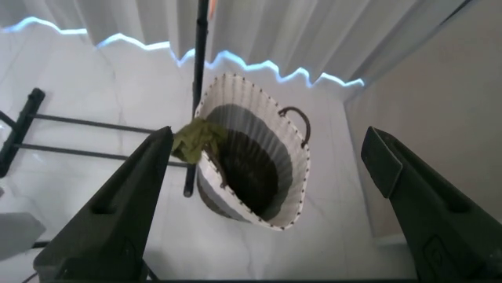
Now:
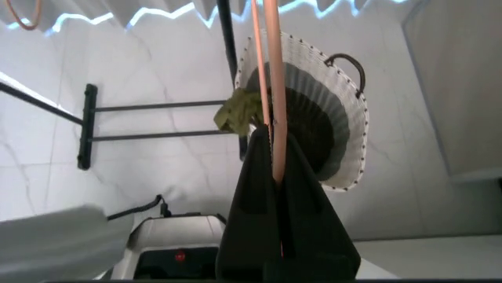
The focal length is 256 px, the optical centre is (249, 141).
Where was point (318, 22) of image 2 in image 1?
[277, 85]
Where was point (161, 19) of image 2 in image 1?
[134, 48]
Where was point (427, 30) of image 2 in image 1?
[362, 111]
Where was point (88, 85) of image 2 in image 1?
[35, 89]
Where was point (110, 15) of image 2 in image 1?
[84, 31]
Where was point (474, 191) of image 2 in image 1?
[392, 256]
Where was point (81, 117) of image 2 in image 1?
[15, 119]
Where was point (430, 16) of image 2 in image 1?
[365, 101]
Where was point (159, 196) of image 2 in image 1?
hidden
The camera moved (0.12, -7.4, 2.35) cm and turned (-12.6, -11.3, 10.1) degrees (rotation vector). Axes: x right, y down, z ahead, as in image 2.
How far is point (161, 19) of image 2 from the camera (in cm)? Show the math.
In image 1: (134, 48)
Lens distortion: small
Corrected for the turn = (134, 48) rotated by (12.6, 11.3, -10.1) degrees = (163, 7)
Shift in y = 7 − 19 = -12 px
Pixels from centre = 7 − 141 = -134 px
Depth = (focal length × move down − pixels from centre × move ahead) / shift = (256 × (-7.4) − (-134) × 2.35) / (-12) = (-1894.4 − (-314.9)) / (-12) = -1579.5 / (-12) = 131.6 cm
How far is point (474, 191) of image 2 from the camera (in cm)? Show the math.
In image 1: (392, 256)
Lens distortion: small
Corrected for the turn = (392, 256) rotated by (12.6, 11.3, -10.1) degrees = (470, 173)
Shift in y = 173 − 191 = -18 px
Pixels from centre = 173 − 141 = 32 px
Depth = (focal length × move down − pixels from centre × move ahead) / shift = (256 × (-7.4) − 32 × 2.35) / (-18) = (-1894.4 − 75.2) / (-18) = -1969.6 / (-18) = 109.4 cm
